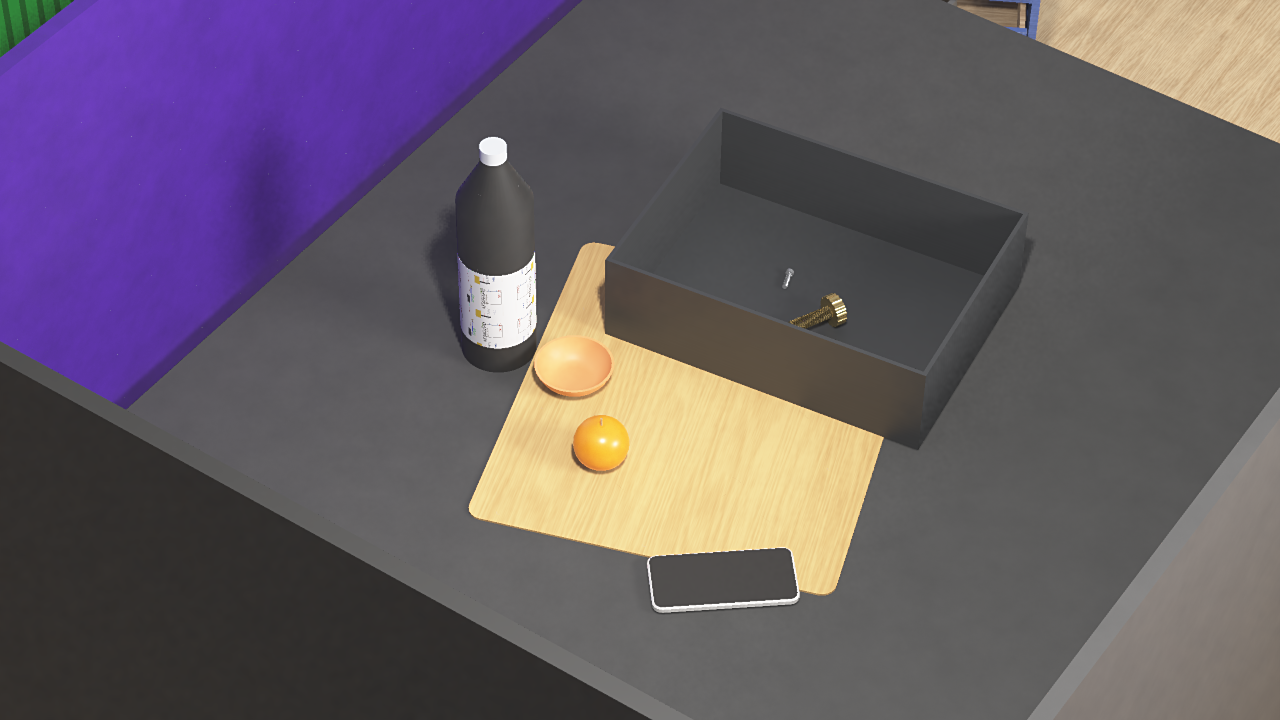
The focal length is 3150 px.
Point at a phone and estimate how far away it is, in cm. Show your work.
Location: (722, 580)
Edge pixels: (649, 584), (796, 575)
Apparent span = sqrt((796 - 649)^2 + (584 - 575)^2) = 147 px
Real span ≈ 16.0 cm
Distance from the camera = focal length * real span / apparent span = 3150 * 16.0 / 147 = 342.9 cm
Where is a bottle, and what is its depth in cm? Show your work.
Location: (496, 263)
Edge pixels: (457, 256), (534, 253)
Apparent span = sqrt((534 - 457)^2 + (256 - 253)^2) = 77 px
Real span ≈ 8.6 cm
Distance from the camera = focal length * real span / apparent span = 3150 * 8.6 / 77 = 351.8 cm
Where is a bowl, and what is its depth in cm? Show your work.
Location: (574, 365)
Edge pixels: (551, 341), (598, 388)
Apparent span = sqrt((598 - 551)^2 + (388 - 341)^2) = 66 px
Real span ≈ 8.0 cm
Distance from the camera = focal length * real span / apparent span = 3150 * 8.0 / 66 = 381.8 cm
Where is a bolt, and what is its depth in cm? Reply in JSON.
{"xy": [825, 313], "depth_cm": 367.6}
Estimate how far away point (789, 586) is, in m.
3.41
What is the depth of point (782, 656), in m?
3.35
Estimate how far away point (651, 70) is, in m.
4.03
